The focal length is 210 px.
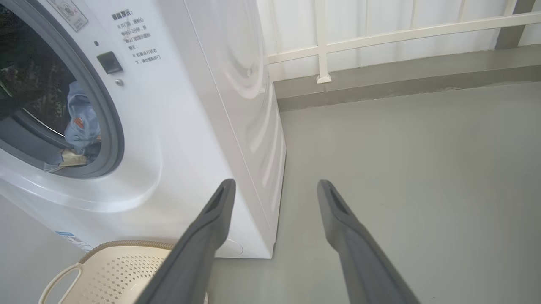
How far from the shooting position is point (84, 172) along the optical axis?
0.38m

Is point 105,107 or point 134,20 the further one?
point 105,107

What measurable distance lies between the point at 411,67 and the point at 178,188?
1.21 metres

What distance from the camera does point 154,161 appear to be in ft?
1.06

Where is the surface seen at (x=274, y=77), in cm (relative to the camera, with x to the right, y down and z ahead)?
(3.1, -52.0, 119.0)

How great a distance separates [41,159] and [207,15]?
1.381ft

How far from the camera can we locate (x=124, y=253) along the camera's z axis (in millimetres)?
485

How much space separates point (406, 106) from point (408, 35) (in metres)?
0.36

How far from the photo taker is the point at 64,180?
0.41m

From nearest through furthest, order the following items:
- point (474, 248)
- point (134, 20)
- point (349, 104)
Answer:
point (134, 20) → point (474, 248) → point (349, 104)

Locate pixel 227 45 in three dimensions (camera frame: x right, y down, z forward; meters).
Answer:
(-0.063, -0.186, 0.315)

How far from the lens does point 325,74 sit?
1096mm

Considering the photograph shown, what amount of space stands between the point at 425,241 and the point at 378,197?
15.2 cm

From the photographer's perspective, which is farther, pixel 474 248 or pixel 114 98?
pixel 474 248

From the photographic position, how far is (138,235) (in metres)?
0.48

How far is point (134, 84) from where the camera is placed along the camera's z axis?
250 mm

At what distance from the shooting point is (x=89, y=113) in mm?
374

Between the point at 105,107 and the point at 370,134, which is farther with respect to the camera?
the point at 370,134

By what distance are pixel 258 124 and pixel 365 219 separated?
362 mm

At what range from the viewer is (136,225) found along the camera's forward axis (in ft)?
1.48

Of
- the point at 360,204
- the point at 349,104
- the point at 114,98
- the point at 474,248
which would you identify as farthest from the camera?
the point at 349,104

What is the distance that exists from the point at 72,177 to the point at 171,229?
0.22m

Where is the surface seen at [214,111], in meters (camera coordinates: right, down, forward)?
(-0.070, -0.073, 0.270)
